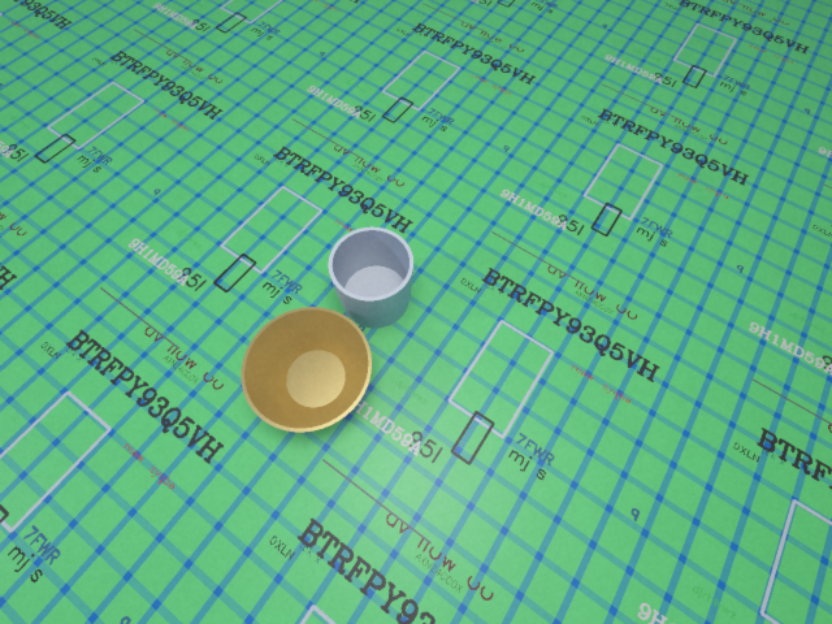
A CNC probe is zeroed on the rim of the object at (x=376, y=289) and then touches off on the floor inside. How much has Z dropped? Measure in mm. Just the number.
49
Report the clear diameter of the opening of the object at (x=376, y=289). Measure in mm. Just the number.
55
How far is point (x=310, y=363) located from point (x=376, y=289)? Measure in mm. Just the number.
79
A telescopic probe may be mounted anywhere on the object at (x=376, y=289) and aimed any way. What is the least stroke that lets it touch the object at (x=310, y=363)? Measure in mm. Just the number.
8
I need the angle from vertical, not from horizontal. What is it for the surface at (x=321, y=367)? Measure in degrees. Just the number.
90
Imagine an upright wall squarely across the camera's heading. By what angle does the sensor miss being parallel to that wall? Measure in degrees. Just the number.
66
